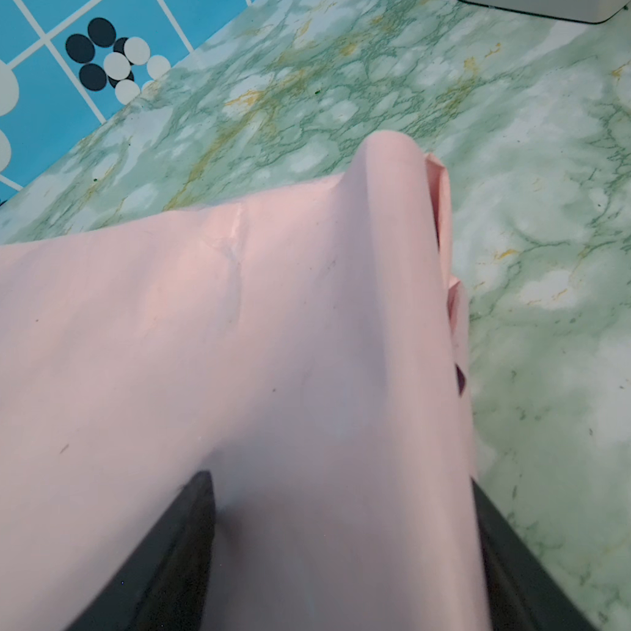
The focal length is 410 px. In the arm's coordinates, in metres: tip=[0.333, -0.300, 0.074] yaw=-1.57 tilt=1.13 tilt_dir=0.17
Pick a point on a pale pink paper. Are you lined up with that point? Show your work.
Pale pink paper: at (245, 339)
Going straight down, the gripper lands at: (326, 495)
Offset right in the picture ≈ -0.021 m
Offset up in the picture ≈ 0.037 m
Picture right, in the arm's axes = (cos(yaw), sin(yaw)) = (cos(-1.57), sin(-1.57)) = (0.001, -1.000)
Picture up, in the arm's axes = (-sin(yaw), cos(yaw)) = (1.000, 0.001)
Move = offset right × picture right + offset up × picture up = -0.021 × (0.001, -1.000) + 0.037 × (1.000, 0.001) = (0.037, 0.021) m
Target = tip + move = (0.333, -0.300) + (0.037, 0.021) = (0.370, -0.279) m
Length of the move = √(0.037² + 0.021²) = 0.043 m
Lined up (within 0.02 m)? 0.043 ≥ 0.02, so no
